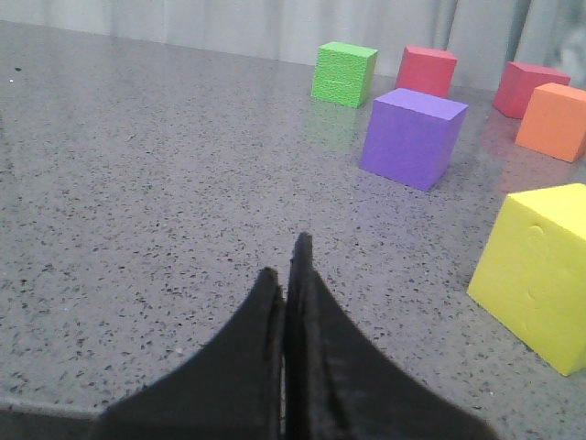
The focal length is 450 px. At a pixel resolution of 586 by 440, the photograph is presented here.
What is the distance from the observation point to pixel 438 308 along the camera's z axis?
9.06 inches

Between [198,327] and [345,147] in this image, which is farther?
[345,147]

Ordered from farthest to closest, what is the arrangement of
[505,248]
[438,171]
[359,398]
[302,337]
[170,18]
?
[170,18] → [438,171] → [505,248] → [302,337] → [359,398]

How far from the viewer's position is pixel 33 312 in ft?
0.636

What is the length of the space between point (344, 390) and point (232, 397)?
0.054 ft

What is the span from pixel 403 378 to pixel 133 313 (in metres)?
0.158

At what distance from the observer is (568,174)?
0.428 meters

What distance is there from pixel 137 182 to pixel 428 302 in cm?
20.2

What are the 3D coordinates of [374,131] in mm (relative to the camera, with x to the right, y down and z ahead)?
(65, -54, 358)

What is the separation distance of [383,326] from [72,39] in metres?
0.641

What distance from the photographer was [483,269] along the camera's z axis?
23.3 cm

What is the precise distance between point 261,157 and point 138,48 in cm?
40.0

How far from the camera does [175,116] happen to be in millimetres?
430

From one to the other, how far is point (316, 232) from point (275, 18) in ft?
1.681

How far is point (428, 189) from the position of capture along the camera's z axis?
35.2 cm

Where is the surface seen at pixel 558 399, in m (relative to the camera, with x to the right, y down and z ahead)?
(0.111, 0.083, 0.189)

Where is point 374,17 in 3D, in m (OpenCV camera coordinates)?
(0.122, -0.277, 0.688)

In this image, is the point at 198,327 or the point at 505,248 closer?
the point at 198,327

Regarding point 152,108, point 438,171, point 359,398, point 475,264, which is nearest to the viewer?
point 359,398

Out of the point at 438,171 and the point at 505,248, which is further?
the point at 438,171

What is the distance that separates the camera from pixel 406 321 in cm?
21.9

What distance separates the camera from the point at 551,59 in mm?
719

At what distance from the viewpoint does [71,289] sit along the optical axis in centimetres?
20.9
